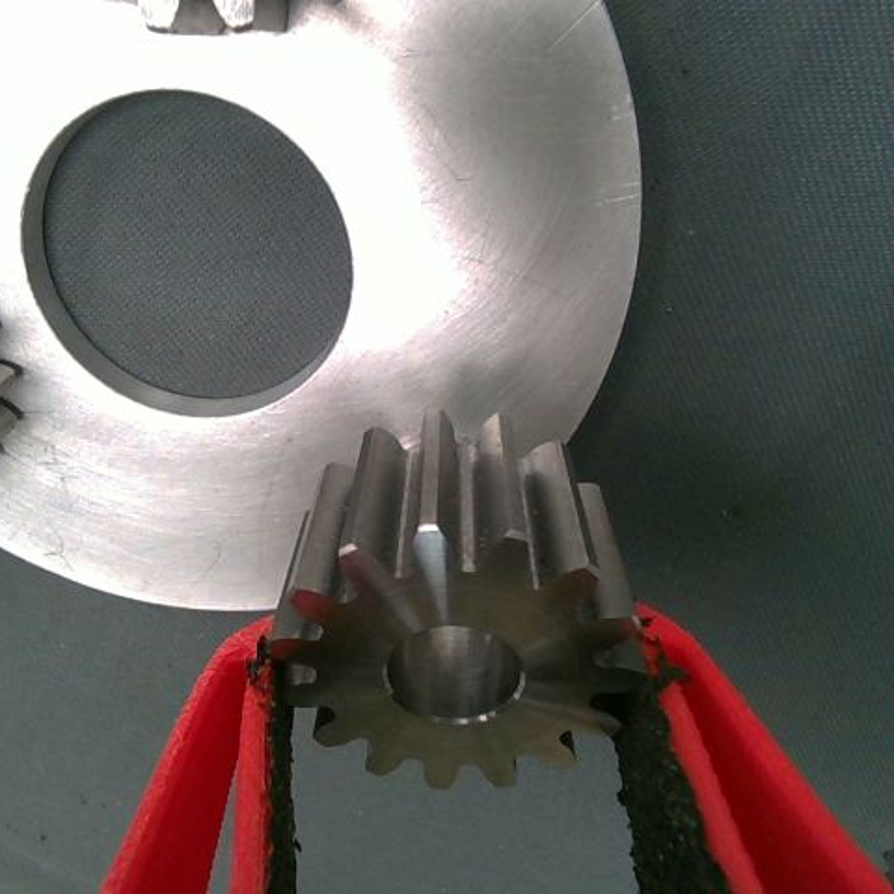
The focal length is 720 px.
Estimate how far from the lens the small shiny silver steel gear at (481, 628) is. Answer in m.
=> 0.077 m from the camera.
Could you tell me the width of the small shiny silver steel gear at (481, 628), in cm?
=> Around 4.0 cm, I'd say.
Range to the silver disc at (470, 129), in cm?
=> Depth: 10.0 cm.
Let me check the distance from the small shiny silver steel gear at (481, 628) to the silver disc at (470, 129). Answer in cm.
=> Best guess: 6.8 cm.
